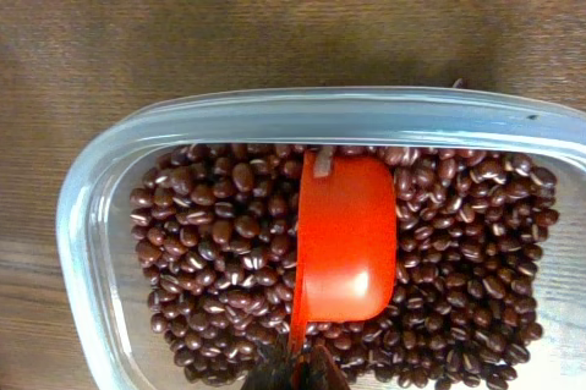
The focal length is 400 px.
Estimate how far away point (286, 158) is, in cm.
11.7
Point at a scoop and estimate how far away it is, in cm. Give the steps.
Location: (345, 274)
Endpoints: (298, 249), (394, 256)
Apparent size = √((394 - 298)² + (256 - 249)²) = 96 px
Real size ≈ 2.7 cm
Distance = focal length × real size / apparent size = 400 × 2.7 / 96 = 11.2 cm
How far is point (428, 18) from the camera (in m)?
0.143
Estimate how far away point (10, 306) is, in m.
0.225
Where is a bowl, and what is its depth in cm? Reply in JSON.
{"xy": [437, 116], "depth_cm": 8.6}
